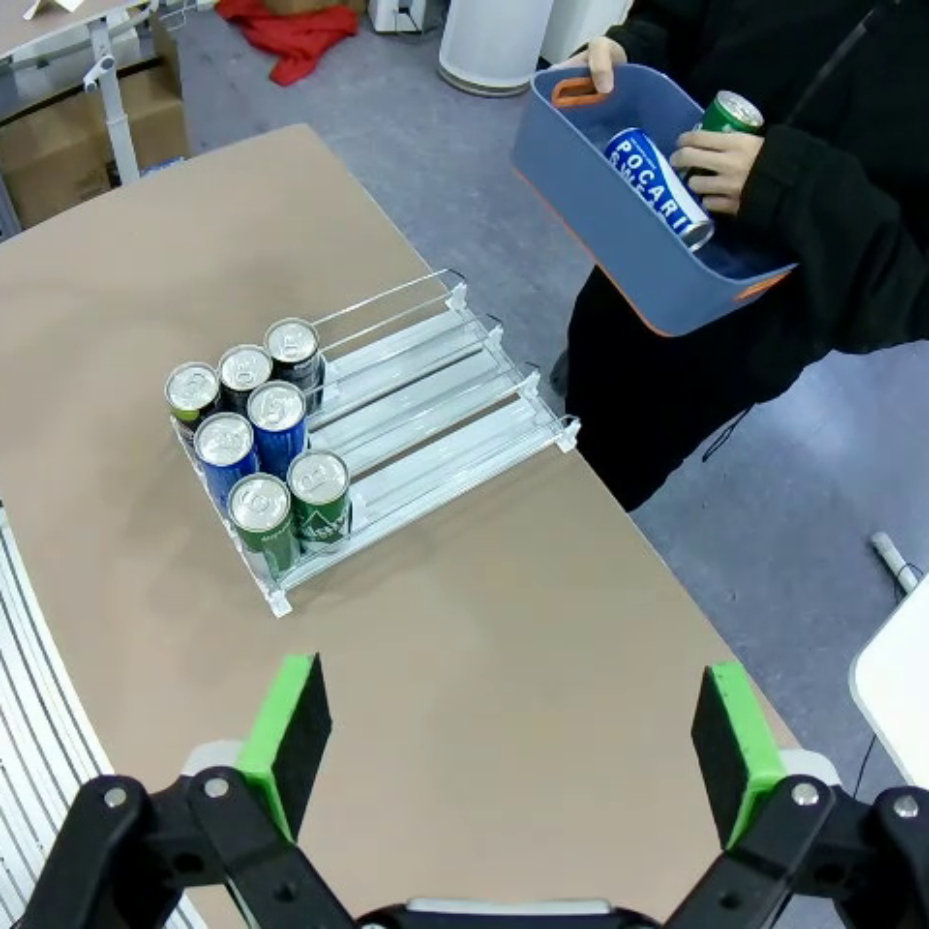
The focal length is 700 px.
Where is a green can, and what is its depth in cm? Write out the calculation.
Position in the image: (318, 475)
Edges: (293, 500), (349, 500)
Size in pixels = 349 - 293 = 56 px
True size ≈ 4.7 cm
Distance = focal length * true size / size in pixels = 700 * 4.7 / 56 = 58.8 cm
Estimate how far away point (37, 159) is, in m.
1.507
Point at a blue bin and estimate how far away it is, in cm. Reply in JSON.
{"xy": [680, 289], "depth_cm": 59.9}
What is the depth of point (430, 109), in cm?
233.7
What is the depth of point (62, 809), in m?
0.618
